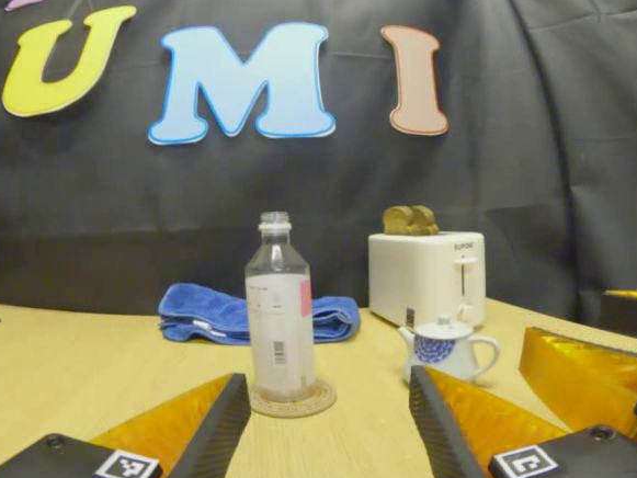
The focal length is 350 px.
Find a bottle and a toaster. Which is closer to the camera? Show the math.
Bottle: pixel (279, 270), depth ≈ 34.2 cm
Toaster: pixel (424, 268), depth ≈ 52.4 cm
Compare the depths: 34.2 < 52.4
Closer: bottle
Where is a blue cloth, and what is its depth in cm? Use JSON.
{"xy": [205, 314], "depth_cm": 62.0}
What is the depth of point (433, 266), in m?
0.516
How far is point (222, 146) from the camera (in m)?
0.680
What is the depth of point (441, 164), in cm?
72.9
